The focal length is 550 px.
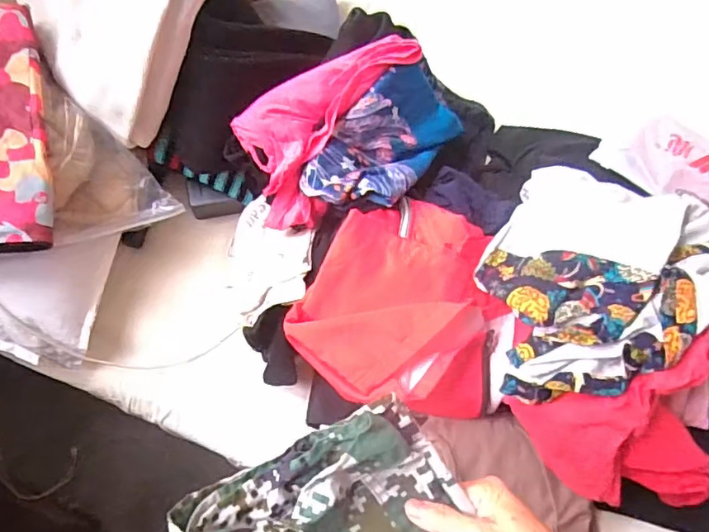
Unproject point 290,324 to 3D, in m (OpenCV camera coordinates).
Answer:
(-0.075, 0.068, 0.646)

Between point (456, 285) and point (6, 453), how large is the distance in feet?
3.183

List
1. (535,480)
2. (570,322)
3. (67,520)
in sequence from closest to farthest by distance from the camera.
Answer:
(570,322)
(535,480)
(67,520)

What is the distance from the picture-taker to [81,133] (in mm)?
719

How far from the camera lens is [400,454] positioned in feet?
1.303

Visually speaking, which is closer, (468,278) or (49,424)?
(468,278)

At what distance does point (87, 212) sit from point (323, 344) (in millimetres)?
367

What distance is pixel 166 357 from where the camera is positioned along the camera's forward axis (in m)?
0.796

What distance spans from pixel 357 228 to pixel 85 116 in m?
0.401

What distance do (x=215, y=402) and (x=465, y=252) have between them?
408 mm

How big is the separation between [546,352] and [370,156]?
33.4 cm

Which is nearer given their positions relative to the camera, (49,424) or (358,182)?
(358,182)

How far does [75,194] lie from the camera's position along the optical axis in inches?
28.08

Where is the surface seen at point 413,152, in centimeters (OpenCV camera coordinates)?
(8.0, -15.6, 76.6)

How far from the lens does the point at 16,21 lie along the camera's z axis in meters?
0.694

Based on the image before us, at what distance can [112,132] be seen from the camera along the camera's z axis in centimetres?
71.7

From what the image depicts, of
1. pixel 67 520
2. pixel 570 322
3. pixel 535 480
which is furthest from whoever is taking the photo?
pixel 67 520

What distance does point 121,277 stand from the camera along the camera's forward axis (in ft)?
2.739

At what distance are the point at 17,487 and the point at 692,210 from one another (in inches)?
49.53

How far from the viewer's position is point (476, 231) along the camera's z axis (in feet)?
2.296

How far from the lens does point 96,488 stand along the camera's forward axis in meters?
1.153

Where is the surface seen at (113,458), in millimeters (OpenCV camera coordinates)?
(-512, 409, 1161)

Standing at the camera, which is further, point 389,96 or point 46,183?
point 389,96
